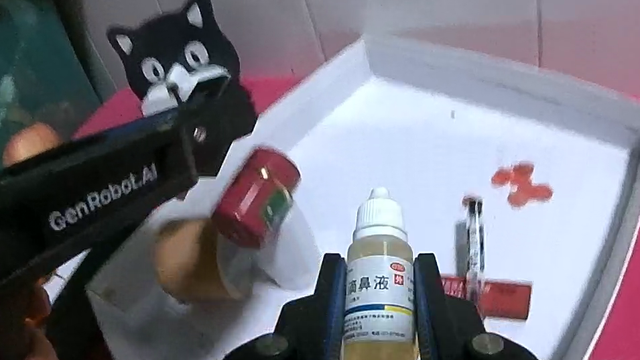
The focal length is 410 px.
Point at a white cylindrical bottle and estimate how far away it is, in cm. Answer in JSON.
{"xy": [380, 286], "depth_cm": 10.7}
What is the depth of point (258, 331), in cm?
21.5
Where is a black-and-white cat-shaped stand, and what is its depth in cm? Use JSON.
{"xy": [179, 50], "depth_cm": 35.1}
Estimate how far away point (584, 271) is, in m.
0.200
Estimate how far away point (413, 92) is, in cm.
34.5
